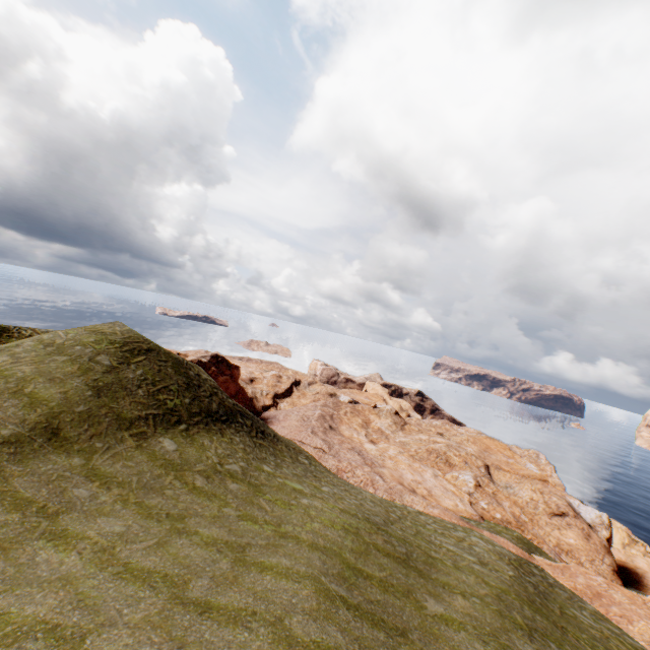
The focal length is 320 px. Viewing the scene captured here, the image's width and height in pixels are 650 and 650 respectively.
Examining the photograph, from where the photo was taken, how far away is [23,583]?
824 centimetres

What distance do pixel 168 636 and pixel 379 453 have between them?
115 feet

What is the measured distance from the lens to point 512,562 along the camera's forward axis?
22.2m

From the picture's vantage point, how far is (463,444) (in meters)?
53.7

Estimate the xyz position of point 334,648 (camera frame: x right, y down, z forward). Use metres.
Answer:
(0.22, 7.31, 7.34)

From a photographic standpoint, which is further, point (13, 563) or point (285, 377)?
point (285, 377)

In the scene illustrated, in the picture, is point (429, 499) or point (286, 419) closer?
point (429, 499)

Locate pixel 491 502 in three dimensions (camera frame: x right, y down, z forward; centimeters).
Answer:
(1782, 1902, 3488)

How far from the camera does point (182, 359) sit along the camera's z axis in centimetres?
2727

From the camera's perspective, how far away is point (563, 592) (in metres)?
20.6

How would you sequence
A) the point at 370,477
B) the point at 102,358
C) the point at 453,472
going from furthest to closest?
the point at 453,472 → the point at 370,477 → the point at 102,358

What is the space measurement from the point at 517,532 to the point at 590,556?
319 inches

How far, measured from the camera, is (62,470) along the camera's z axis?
14.0 meters

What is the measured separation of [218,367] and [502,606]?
122 ft

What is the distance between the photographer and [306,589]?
9969 millimetres

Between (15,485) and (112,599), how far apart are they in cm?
796

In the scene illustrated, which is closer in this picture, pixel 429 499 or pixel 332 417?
pixel 429 499

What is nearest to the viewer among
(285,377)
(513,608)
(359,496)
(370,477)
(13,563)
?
(13,563)

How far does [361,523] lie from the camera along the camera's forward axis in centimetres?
1800

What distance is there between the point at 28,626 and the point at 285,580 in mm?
6415

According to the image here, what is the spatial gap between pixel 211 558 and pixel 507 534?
29.6 metres

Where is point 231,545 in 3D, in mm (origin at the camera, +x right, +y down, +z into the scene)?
(-3500, 8231, 12109)

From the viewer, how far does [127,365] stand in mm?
21953
